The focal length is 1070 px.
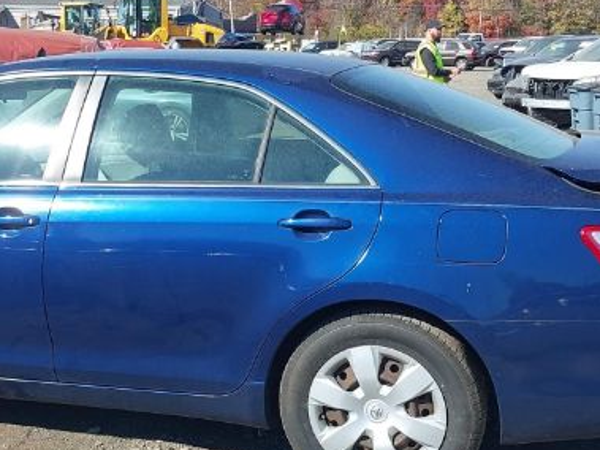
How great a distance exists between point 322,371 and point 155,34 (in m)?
34.0

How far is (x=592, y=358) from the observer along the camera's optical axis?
148 inches

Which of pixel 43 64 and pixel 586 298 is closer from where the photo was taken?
pixel 586 298

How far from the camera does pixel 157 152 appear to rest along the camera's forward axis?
4.20 meters

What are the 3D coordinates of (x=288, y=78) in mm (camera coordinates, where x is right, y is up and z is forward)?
(-46, 567, 4198)

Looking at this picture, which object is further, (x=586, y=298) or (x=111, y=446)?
(x=111, y=446)

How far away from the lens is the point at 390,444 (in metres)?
3.90

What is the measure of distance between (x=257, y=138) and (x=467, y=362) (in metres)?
1.14

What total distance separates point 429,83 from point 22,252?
1.95 metres

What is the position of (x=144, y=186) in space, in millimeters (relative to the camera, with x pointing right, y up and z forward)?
(-600, 151, 4116)

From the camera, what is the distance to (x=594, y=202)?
12.5ft

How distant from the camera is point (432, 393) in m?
3.86

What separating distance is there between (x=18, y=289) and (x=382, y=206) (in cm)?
146

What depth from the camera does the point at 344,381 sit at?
393 cm

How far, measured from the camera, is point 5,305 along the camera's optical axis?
416cm

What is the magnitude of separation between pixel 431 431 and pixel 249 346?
0.72 m

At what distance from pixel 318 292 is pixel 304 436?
1.84 ft

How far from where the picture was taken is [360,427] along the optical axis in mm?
3928

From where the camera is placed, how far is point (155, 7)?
122ft

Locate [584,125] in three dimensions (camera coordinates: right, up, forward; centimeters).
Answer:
(302, 105, 1189)
